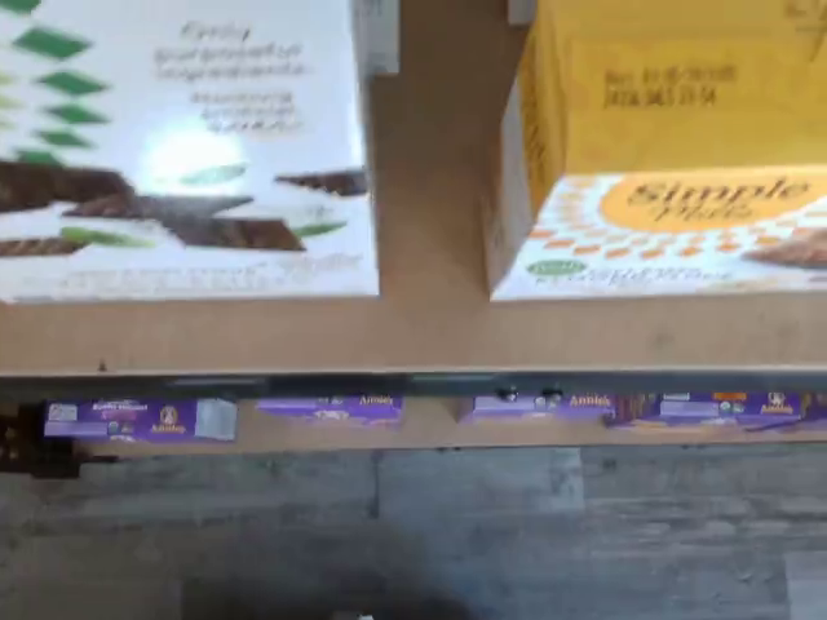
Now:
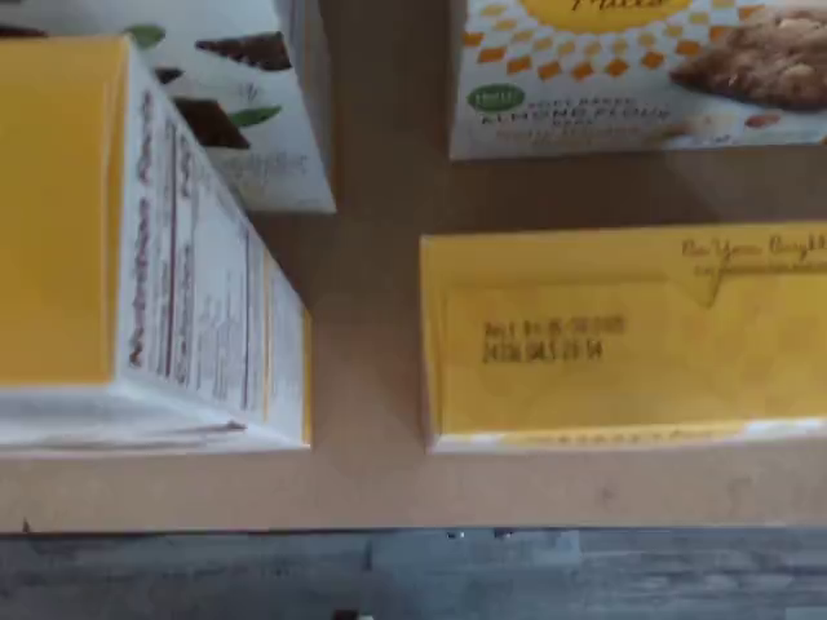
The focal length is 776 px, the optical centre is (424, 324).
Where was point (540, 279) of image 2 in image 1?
[653, 38]
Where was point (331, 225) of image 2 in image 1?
[392, 87]
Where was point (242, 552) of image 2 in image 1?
[250, 500]
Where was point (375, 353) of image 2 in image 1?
[437, 208]
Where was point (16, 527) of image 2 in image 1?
[91, 370]
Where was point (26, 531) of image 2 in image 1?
[102, 373]
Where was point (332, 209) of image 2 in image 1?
[394, 71]
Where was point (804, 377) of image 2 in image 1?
out of view
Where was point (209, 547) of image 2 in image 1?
[217, 495]
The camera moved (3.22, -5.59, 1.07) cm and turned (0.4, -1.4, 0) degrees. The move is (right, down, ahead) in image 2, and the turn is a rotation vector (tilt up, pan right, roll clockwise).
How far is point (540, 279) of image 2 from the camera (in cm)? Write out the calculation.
Match in image 1: (653, 38)
Lens distortion: small
Without the rotation = (653, 38) rotated by (-0.4, 1.4, 0) degrees = (673, 42)
Parallax in y = 42 - 279 = -237 px
Pixels from centre = 42 - 324 = -282 px
Depth = (focal length * move down - pixels from centre * move ahead) / parallax = (776 * (-5.59) - (-282) * 1.07) / (-237) = (-4337.84 - (-301.74)) / (-237) = -4036.1 / (-237) = 17.0 cm
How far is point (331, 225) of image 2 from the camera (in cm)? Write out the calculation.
Match in image 1: (392, 87)
Lens distortion: small
Without the rotation = (392, 87) rotated by (-0.4, 1.4, 0) degrees = (411, 93)
Parallax in y = 93 - 225 = -132 px
Pixels from centre = 93 - 324 = -231 px
Depth = (focal length * move down - pixels from centre * move ahead) / parallax = (776 * (-5.59) - (-231) * 1.07) / (-132) = (-4337.84 - (-247.17)) / (-132) = -4090.67 / (-132) = 31.0 cm
